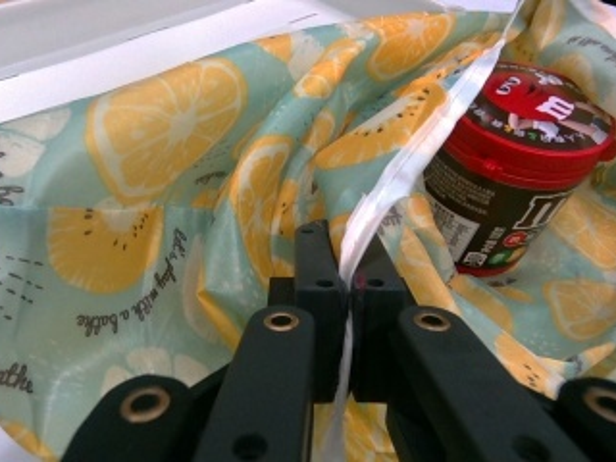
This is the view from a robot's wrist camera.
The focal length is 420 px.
How far back from the lens is the candy tub at (514, 174)?
153 mm

How far is the point at (282, 206) from me, looking through this camera?
122 mm

am i right that the point at (593, 253) is further from camera than the bag at (122, 193)
(Y/N)
Y

Which is at a greater distance from the camera, the point at (536, 185) or the point at (85, 206)?
the point at (536, 185)

Next, the distance between the candy tub at (514, 174) and the bag at (122, 193).
131 mm

When you look at this photo, can you tell me which of the two, the point at (476, 131) or the point at (91, 176), is positioned farther away from the camera that took it?
the point at (476, 131)

